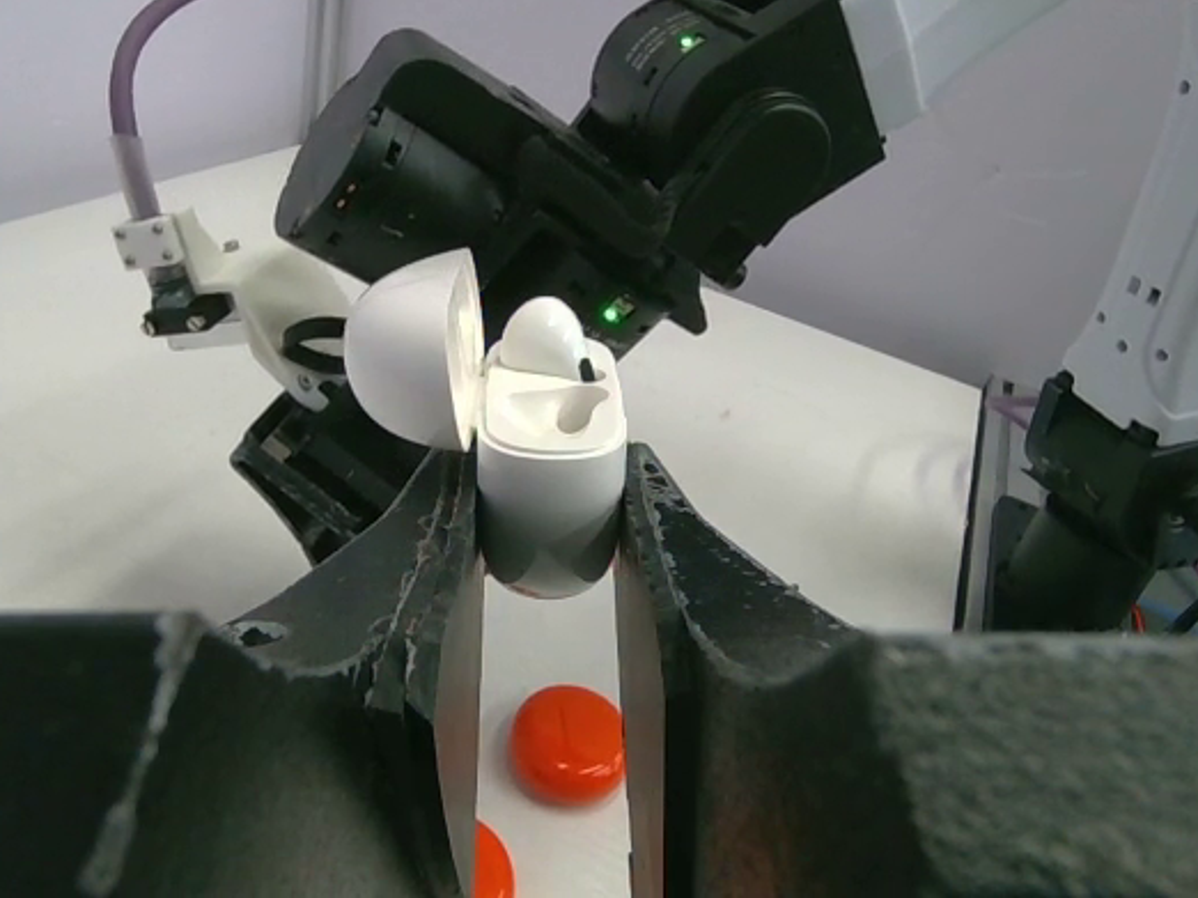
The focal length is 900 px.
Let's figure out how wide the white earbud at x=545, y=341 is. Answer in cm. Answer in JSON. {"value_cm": 1.3}
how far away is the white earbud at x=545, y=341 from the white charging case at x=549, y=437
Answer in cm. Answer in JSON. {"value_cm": 2.1}
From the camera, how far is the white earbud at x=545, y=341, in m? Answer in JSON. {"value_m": 0.135}
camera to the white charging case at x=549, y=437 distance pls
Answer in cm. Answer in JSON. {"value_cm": 11.9}
